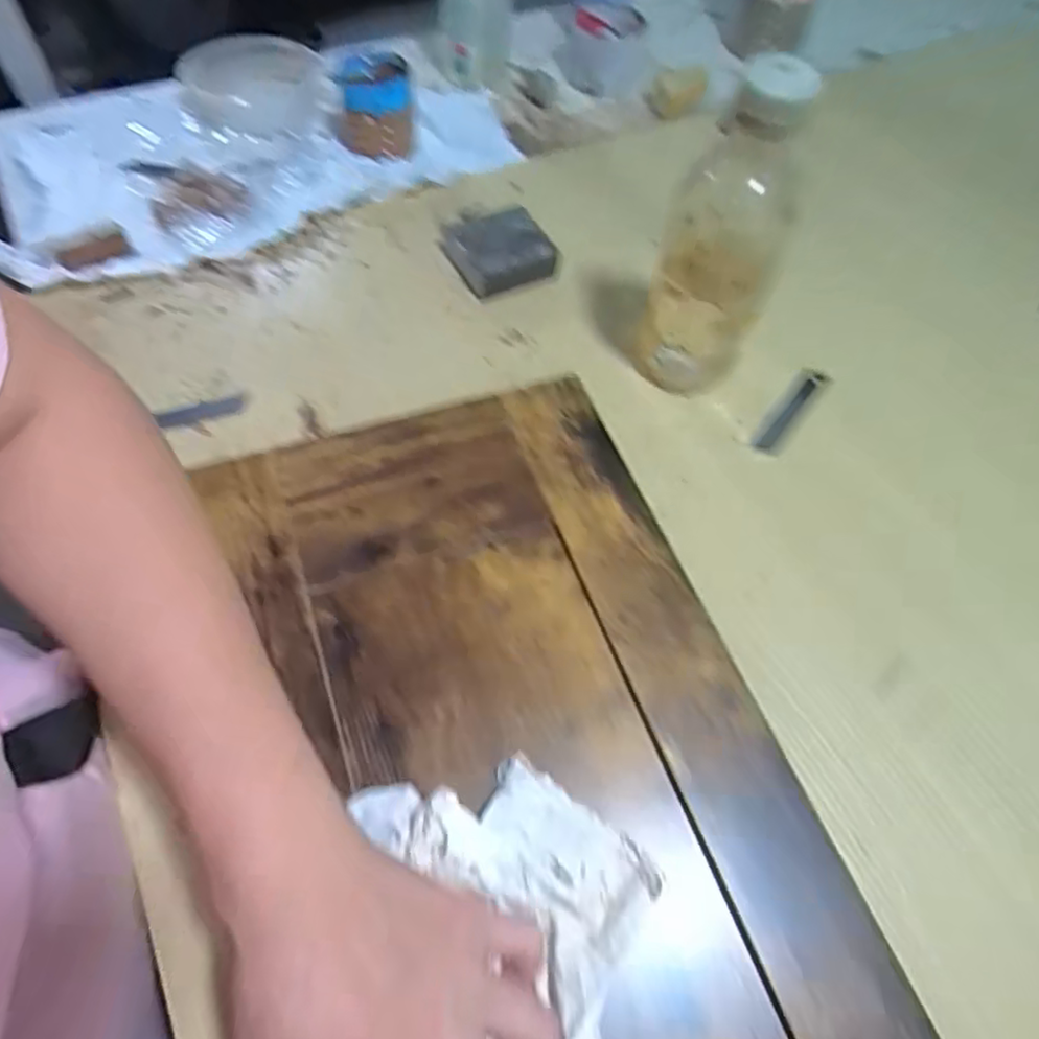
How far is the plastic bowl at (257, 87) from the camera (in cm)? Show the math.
Edge pixels: (174, 75), (323, 75)
Actual span ≈ 14.3 cm
Apparent span = 323 − 174 = 149 px
Focal length ≈ 680 px
Depth = focal length × actual span ÷ apparent span = 680 × 14.3 ÷ 149 = 65.3 cm
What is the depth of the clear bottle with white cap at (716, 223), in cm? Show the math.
Edge pixels: (781, 52), (678, 394)
Actual span ≈ 22.7 cm
Apparent span = √((781 − 678)² + (394 − 52)²) = 357 px
Depth = focal length × actual span ÷ apparent span = 680 × 22.7 ÷ 357 = 43.2 cm
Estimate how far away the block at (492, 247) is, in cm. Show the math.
Edge pixels: (450, 263), (545, 232)
Actual span ≈ 8.1 cm
Apparent span = √((545 − 450)² + (263 − 232)²) = 100 px
Depth = focal length × actual span ÷ apparent span = 680 × 8.1 ÷ 100 = 55.1 cm
